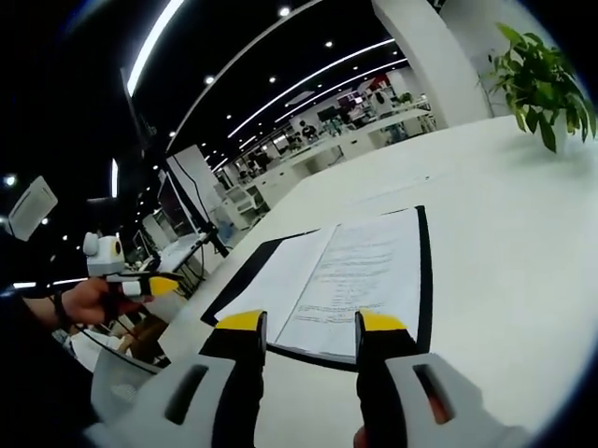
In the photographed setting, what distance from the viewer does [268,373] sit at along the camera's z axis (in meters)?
0.212

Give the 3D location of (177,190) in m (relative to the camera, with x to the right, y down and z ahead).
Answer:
(-0.421, -0.124, 0.543)

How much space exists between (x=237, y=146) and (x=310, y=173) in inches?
129.46

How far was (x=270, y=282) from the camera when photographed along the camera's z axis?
0.403m

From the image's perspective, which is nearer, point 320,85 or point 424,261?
point 424,261

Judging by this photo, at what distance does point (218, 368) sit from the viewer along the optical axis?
5.2 cm

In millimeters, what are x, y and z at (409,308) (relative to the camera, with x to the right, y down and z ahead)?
(119, 92, 191)

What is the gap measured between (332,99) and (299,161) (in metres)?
4.224

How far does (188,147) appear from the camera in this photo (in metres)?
4.261

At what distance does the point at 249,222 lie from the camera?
362.8cm

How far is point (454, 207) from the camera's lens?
0.293 m

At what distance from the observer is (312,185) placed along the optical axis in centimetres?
99.4

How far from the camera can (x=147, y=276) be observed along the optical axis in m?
0.237

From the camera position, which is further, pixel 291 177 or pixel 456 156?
pixel 291 177

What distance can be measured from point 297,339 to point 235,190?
3.436 meters

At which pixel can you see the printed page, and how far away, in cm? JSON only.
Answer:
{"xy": [359, 272], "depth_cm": 29.3}

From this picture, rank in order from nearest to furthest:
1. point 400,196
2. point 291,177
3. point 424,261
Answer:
1. point 424,261
2. point 400,196
3. point 291,177

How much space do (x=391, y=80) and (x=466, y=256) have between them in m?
7.651
